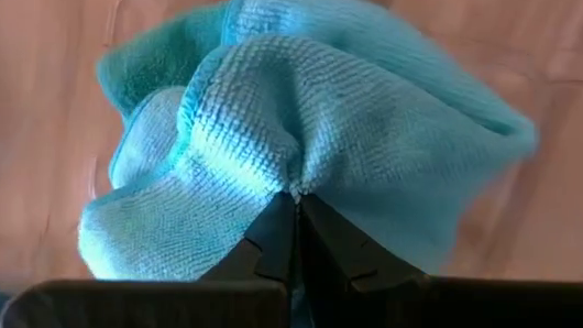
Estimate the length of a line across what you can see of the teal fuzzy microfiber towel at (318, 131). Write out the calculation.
True span ~ 13.6 cm
Opposite edges: (124, 136), (533, 126)
Apparent span = sqrt((533 - 124)**2 + (136 - 126)**2) = 409 px
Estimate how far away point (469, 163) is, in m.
0.104
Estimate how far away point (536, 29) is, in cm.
16.6
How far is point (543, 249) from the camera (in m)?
0.192
